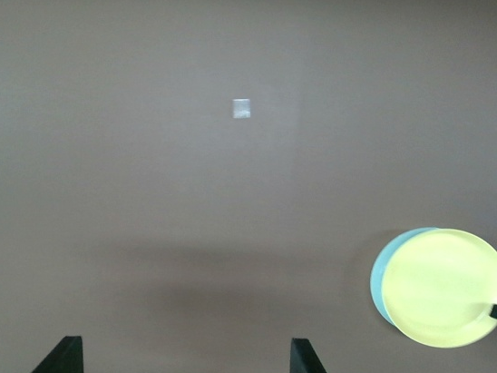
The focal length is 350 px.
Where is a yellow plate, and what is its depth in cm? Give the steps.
Location: (439, 280)
Edge pixels: (439, 229), (439, 347)
Span in the image = 347 - 229 = 118 px
Actual span ≈ 18.7 cm
Distance = focal length × actual span / span in the image = 350 × 18.7 / 118 = 55.5 cm
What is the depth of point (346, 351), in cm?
58.4
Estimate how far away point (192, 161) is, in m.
0.568
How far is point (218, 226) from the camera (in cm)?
57.7
